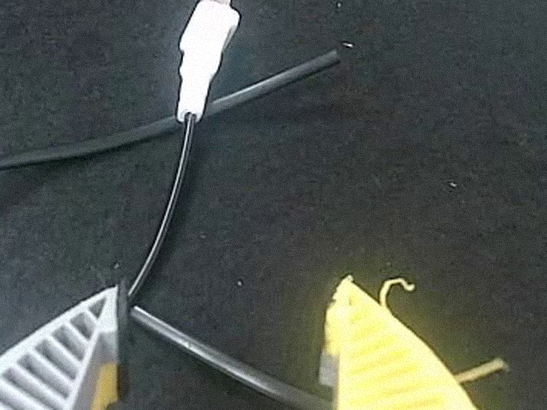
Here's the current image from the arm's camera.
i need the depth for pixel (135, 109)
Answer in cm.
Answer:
The camera is separated from pixel (135, 109) by 22.3 cm.
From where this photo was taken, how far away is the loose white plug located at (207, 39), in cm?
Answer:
The loose white plug located at (207, 39) sits 22.6 cm from the camera.
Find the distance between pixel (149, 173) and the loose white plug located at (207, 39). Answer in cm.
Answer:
distance from pixel (149, 173) to the loose white plug located at (207, 39) is roughly 5.0 cm
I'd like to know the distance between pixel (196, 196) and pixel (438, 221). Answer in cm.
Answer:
In the real scene, pixel (196, 196) and pixel (438, 221) are separated by 7.9 cm, point to point.
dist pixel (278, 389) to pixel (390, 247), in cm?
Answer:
The distance from pixel (278, 389) to pixel (390, 247) is 6.1 cm.
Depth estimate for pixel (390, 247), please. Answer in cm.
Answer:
Pixel (390, 247) is at a depth of 22.2 cm.
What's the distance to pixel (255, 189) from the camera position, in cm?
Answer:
Relative to the camera, pixel (255, 189) sits at a depth of 22.0 cm.
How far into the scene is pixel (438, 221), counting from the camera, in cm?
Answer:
Pixel (438, 221) sits 23.2 cm from the camera.
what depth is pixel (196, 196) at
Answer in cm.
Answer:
Relative to the camera, pixel (196, 196) sits at a depth of 21.3 cm.
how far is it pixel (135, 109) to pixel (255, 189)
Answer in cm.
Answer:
The straight-line distance between pixel (135, 109) and pixel (255, 189) is 4.7 cm.
